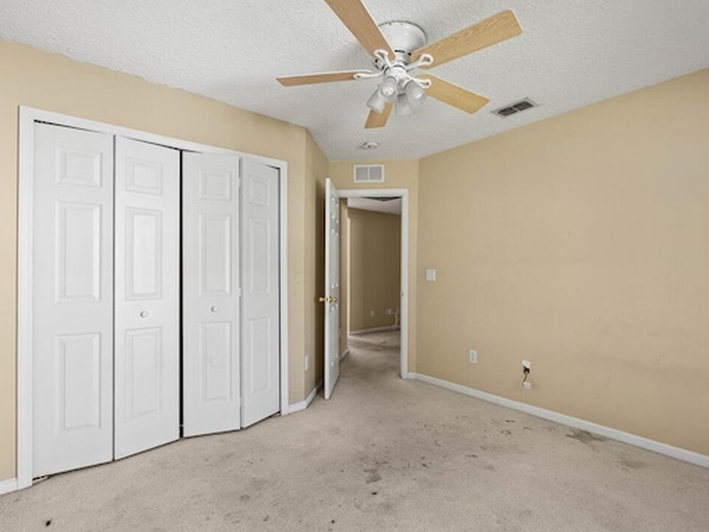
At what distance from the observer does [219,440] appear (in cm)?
273

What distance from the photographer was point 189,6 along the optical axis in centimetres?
187

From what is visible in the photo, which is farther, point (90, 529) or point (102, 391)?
point (102, 391)

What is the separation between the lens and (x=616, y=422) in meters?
2.67

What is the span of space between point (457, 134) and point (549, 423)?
2673 millimetres

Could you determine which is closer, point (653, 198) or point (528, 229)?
point (653, 198)

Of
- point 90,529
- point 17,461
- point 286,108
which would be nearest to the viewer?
point 90,529

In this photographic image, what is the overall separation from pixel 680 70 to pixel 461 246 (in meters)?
2.09

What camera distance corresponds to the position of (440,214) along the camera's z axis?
4.05 m

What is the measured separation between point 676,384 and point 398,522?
2091 millimetres

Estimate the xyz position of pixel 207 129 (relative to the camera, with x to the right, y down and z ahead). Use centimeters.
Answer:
(-110, -103, 288)

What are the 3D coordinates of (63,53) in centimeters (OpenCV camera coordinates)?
(-173, -126, 232)

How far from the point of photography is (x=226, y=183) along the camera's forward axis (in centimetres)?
290

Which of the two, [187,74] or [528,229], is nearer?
[187,74]

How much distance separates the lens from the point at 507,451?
8.18 feet

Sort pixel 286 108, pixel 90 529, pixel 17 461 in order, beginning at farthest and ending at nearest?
pixel 286 108, pixel 17 461, pixel 90 529

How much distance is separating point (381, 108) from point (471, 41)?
1.98ft

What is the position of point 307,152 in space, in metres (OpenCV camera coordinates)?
(-0.42, -1.03, 3.44)

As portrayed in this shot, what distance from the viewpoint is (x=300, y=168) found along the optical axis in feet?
11.0

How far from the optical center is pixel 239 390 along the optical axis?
2.94m

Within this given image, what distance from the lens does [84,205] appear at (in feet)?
7.80

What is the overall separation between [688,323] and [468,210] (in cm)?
200

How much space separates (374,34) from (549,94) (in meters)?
1.73
